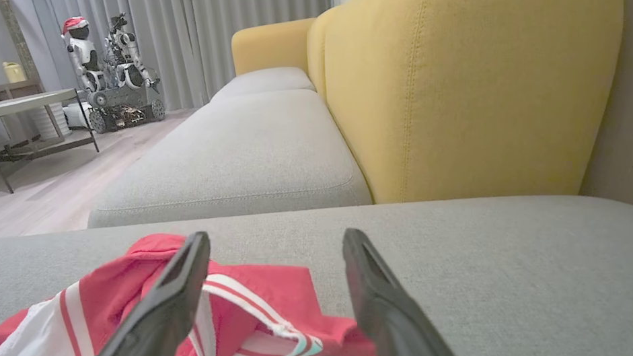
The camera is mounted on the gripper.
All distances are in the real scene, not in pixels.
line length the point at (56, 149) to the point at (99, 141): 565 mm
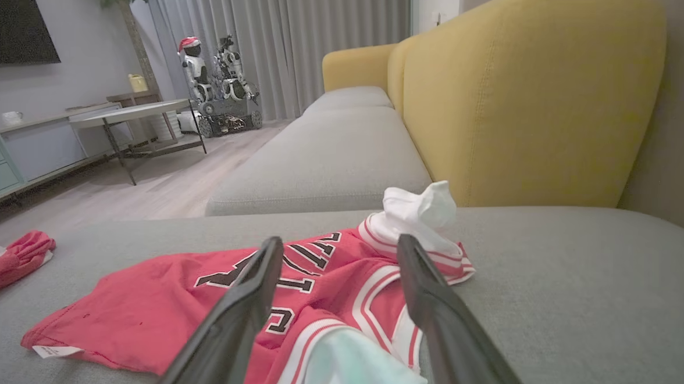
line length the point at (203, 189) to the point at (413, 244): 1858 mm
